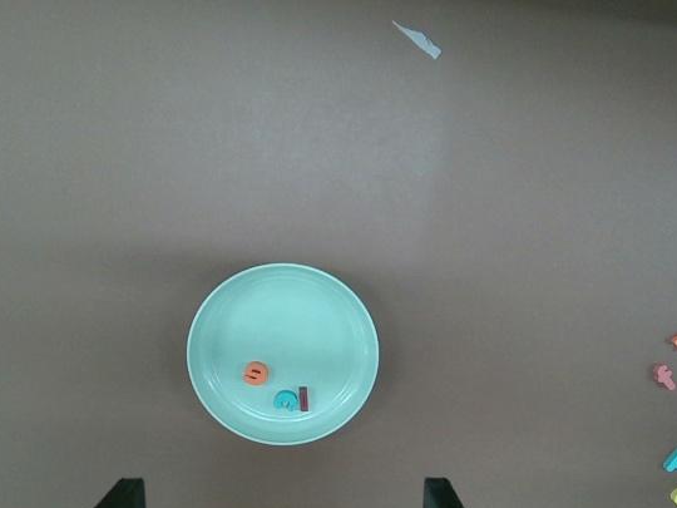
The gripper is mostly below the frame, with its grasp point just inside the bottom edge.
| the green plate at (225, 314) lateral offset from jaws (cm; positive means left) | 9 |
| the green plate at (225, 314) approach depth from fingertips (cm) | 35 |
